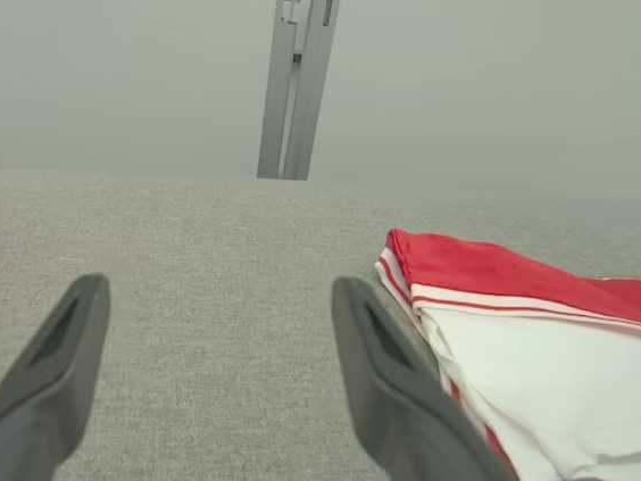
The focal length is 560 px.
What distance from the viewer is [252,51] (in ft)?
2.508

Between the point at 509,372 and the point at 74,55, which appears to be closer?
the point at 509,372

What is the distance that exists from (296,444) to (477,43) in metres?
0.725

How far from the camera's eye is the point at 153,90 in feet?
2.472

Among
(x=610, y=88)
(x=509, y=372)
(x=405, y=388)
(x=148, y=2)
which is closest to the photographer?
(x=405, y=388)

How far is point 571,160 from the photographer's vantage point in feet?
3.169

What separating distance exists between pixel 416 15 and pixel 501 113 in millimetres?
206

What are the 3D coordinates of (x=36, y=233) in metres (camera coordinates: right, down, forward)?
(-0.194, -0.006, 0.353)

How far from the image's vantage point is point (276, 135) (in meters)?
0.831

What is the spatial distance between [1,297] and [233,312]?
5.28 inches

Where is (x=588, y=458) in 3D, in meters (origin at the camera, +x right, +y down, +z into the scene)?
(0.106, 0.088, 0.242)

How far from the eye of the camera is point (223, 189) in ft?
1.560

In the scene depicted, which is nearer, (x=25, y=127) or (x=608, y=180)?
(x=25, y=127)

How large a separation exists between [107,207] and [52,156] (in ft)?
1.398

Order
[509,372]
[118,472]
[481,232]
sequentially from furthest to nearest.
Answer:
1. [481,232]
2. [509,372]
3. [118,472]

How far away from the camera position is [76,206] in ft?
1.320

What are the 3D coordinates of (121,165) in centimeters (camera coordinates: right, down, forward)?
(-29.3, -11.4, 78.7)

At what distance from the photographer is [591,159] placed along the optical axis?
97.6cm

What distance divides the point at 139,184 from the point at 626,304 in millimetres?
359

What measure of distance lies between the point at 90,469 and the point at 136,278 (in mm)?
137

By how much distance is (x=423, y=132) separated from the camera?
87.7 cm

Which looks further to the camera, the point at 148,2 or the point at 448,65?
the point at 448,65

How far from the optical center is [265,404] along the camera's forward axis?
26.2cm
